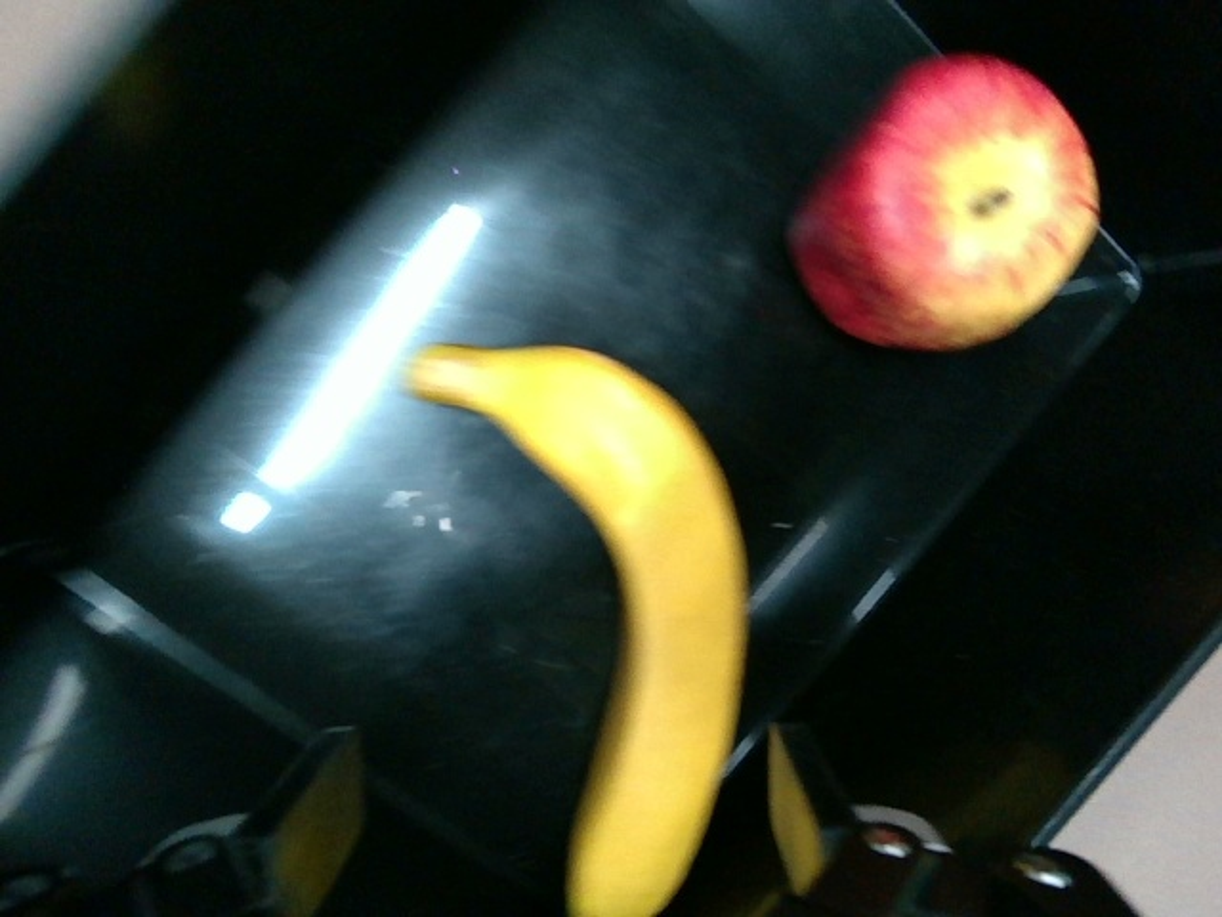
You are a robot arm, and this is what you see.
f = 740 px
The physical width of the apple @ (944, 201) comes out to 0.062 m.
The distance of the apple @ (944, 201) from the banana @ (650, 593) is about 0.115 m.
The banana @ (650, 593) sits 0.184 m from the camera.
